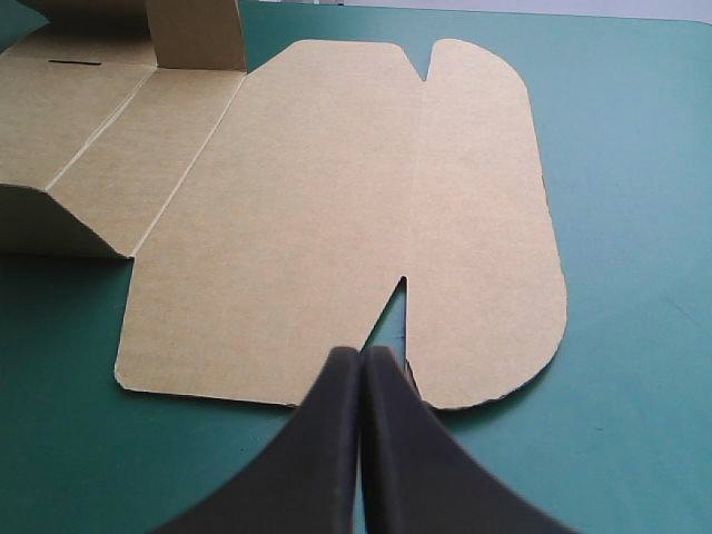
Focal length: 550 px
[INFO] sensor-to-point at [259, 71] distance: 565 millimeters
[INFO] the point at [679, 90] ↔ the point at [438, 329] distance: 395 millimeters
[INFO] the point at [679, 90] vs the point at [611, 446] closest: the point at [611, 446]
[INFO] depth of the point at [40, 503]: 251 millimeters
